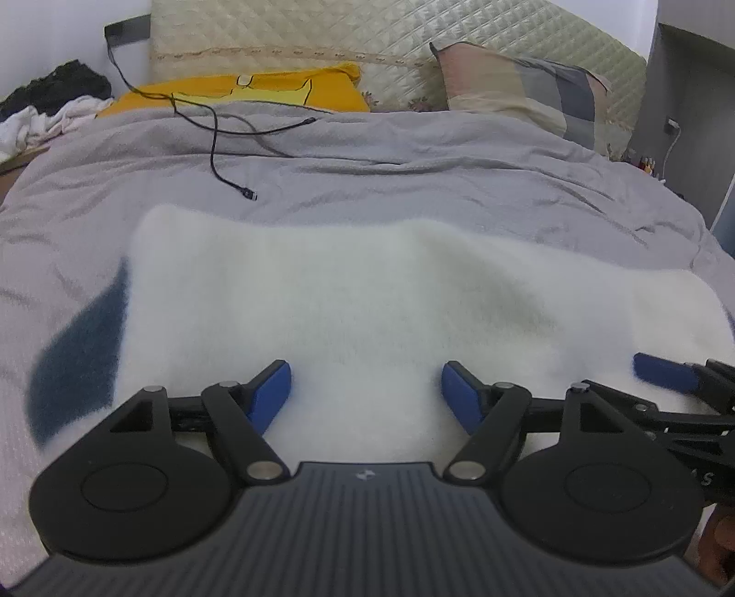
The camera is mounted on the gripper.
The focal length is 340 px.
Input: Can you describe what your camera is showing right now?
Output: A black gripper with blue fingertip pads is in front of a fuzzy white and dark blue cloth on a grey-covered bed, with a loose black cable, a yellow item and a striped pillow near the padded headboard.
Input: The grey bedcover at pixel (414, 174) to the point at (327, 121), how far?
Output: About 18.4 cm.
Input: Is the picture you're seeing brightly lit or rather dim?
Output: Rather dim
Input: In terms of distance to the camera, which is greater: the point at (486, 228) or the point at (162, 70)?
Output: The point at (162, 70).
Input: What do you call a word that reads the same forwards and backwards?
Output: A palindrome
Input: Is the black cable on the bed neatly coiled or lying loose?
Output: Lying loose
Input: Looking from the camera, how much further away is the point at (477, 148) than the point at (529, 205)?
Output: About 11.2 cm.
Input: How far back from the lens is the grey bedcover at pixel (414, 174)?
Output: About 50.5 cm.
